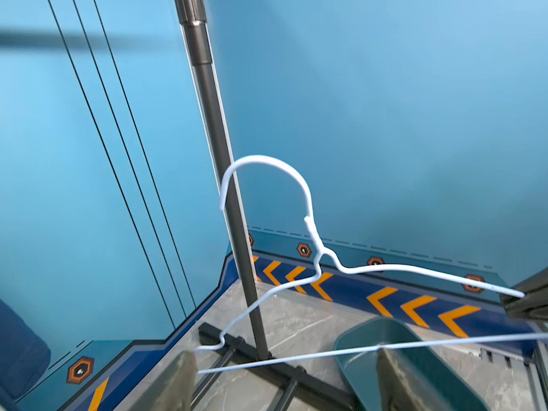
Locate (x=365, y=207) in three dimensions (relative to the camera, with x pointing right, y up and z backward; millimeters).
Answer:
(211, -5, -610)

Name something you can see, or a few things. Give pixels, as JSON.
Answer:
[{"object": "bare pale wire hanger", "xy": [309, 221]}]

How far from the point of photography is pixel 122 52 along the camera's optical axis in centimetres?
54.0

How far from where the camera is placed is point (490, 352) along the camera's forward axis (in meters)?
0.536

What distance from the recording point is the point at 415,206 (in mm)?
550

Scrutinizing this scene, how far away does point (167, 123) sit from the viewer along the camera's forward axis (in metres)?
0.635

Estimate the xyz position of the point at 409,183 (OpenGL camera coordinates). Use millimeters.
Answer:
(277, 42, -540)

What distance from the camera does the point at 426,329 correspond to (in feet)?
2.119

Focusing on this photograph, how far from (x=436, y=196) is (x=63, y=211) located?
2.229 feet

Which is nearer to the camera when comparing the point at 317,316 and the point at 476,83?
the point at 476,83

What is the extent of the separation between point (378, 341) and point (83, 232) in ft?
2.021

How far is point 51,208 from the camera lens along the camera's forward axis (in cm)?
46.6

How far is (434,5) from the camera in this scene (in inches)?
16.43

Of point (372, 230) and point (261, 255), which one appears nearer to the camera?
point (372, 230)

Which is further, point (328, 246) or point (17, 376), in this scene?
point (328, 246)

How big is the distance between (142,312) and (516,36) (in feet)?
2.714

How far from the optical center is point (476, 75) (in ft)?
1.384

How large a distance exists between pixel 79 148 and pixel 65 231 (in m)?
0.136
